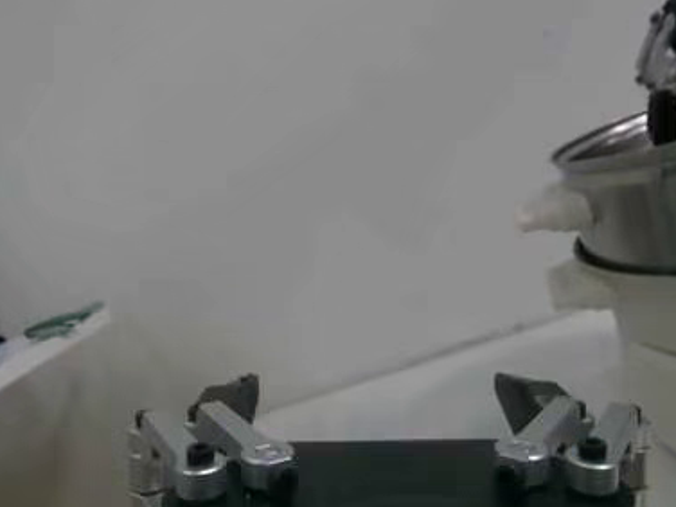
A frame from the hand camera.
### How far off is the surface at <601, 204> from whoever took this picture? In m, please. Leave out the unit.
0.366

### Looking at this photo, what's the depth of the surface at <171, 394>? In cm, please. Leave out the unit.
83.7

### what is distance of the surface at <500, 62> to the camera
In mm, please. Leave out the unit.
684

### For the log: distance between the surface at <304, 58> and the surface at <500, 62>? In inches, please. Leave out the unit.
9.1

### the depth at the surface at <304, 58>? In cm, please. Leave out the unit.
71.6

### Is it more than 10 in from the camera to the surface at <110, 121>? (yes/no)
Yes.

